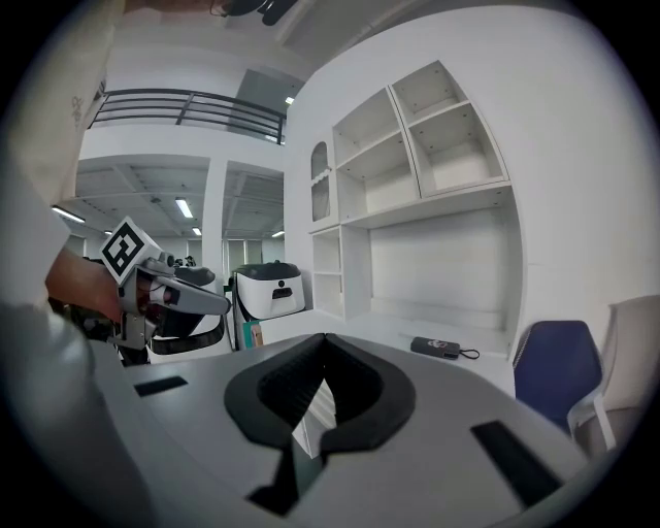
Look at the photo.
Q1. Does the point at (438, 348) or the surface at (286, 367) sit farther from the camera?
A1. the point at (438, 348)

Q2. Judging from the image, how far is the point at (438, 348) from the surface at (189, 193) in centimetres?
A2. 394 centimetres

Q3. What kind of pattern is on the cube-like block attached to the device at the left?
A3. A black-and-white square marker pattern

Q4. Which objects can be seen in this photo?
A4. Shelving unit, desk, chair, gripper, dark case with a loop, railing

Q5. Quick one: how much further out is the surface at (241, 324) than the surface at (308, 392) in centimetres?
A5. 101 centimetres

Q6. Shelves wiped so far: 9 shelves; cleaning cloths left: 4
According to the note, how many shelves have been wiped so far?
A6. 9 shelves

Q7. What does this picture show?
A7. A fisheye view over a black gripper shows a white desk with shelves above it, a chair to the right, and a hand holding a device with a marker on the left.

